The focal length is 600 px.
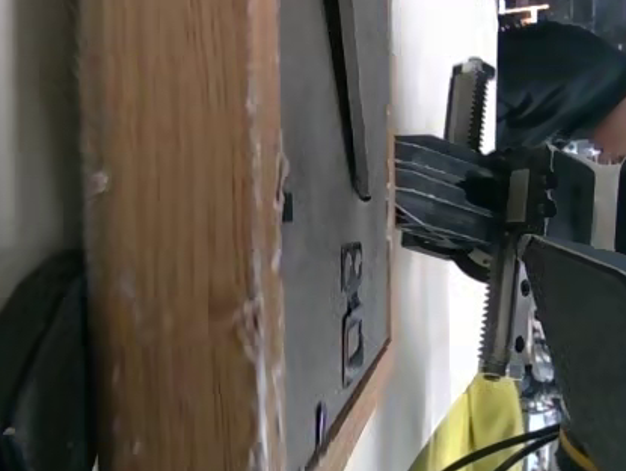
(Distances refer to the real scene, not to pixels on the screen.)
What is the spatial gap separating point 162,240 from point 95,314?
0.01 metres

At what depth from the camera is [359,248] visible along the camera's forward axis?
15.1cm

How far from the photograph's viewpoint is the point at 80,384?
7.3cm

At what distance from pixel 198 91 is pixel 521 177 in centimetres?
17.1

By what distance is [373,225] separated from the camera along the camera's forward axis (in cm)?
16.7

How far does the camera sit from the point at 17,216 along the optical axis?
77 millimetres

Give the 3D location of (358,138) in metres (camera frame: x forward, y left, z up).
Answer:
(0.138, -0.010, 0.022)

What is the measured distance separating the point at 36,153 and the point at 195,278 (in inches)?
1.13

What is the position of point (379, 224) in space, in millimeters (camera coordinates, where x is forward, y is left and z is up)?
(173, -19, 3)

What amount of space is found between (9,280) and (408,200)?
153 millimetres

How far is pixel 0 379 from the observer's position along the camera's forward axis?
6.3 centimetres

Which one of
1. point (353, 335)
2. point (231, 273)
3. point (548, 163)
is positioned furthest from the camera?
point (548, 163)

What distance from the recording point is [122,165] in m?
0.07

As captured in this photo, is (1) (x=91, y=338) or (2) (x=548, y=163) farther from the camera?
(2) (x=548, y=163)

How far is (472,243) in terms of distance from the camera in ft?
0.73

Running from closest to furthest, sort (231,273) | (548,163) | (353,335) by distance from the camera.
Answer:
1. (231,273)
2. (353,335)
3. (548,163)

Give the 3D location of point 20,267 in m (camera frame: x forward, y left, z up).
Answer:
(0.077, 0.039, -0.004)

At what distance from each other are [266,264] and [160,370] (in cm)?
1.9

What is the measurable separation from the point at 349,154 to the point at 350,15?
3.0 cm

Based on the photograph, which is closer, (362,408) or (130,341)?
(130,341)

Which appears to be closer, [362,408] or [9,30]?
[9,30]

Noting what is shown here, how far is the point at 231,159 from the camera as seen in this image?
0.07 metres

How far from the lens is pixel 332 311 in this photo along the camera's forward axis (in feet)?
0.41
